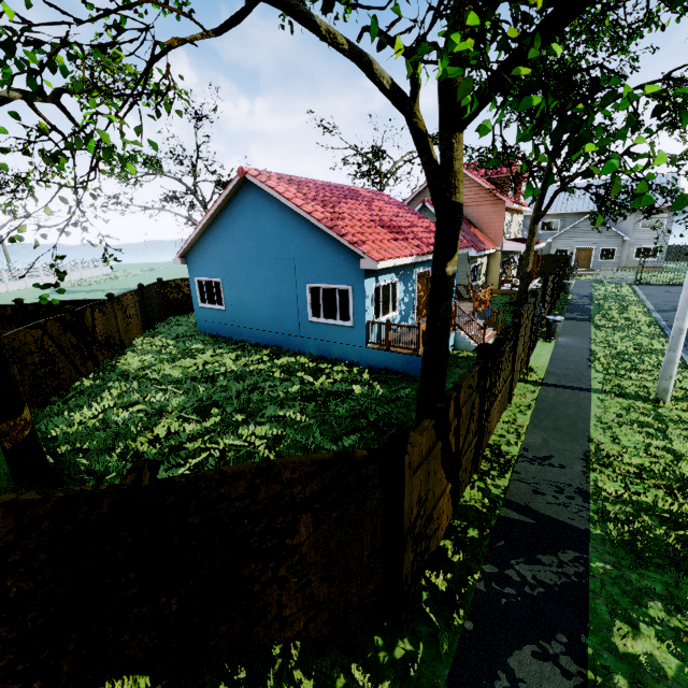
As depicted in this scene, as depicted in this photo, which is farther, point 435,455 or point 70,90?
point 70,90

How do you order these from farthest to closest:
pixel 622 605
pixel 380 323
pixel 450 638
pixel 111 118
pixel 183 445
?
pixel 380 323 → pixel 183 445 → pixel 622 605 → pixel 450 638 → pixel 111 118

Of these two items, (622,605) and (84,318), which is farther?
(84,318)

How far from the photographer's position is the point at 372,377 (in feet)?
37.4

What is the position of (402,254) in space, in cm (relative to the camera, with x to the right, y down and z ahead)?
(202, -309, 1185)

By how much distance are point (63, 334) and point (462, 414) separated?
12505mm

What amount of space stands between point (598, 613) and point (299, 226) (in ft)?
39.0

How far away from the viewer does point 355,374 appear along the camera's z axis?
11.4 meters

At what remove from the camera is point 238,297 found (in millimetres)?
15086

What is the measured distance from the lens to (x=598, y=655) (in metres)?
3.86

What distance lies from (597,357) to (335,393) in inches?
387

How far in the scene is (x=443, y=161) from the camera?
604 centimetres

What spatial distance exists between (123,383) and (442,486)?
35.4ft

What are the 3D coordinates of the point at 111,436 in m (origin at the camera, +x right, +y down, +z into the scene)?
(-5.73, 2.29, 8.47)

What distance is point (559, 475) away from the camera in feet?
21.8

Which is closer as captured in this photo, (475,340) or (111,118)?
(111,118)

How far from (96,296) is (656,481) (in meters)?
39.9

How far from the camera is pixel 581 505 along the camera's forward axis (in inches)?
232

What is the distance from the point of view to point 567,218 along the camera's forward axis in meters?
38.3

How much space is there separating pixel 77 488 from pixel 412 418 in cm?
692

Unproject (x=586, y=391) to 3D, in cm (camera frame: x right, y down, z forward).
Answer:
(706, 139, 1002)

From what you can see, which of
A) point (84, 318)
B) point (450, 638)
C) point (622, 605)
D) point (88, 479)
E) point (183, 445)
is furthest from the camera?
point (84, 318)

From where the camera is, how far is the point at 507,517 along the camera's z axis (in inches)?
225
